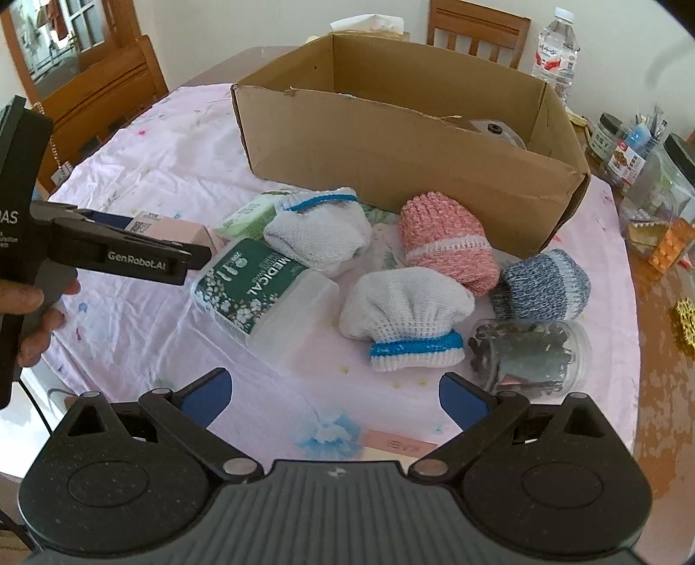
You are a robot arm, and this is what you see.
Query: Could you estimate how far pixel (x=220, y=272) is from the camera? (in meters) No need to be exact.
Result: Approximately 0.20 m.
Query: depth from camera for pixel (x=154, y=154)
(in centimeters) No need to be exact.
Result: Approximately 35 cm.
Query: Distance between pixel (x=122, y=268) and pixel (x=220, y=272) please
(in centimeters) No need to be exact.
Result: Approximately 7 cm.
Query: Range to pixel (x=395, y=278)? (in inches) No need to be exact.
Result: Approximately 8 in.
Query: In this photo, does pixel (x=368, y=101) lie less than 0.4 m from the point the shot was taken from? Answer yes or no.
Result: Yes.
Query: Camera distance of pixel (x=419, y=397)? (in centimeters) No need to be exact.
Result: Approximately 20 cm.
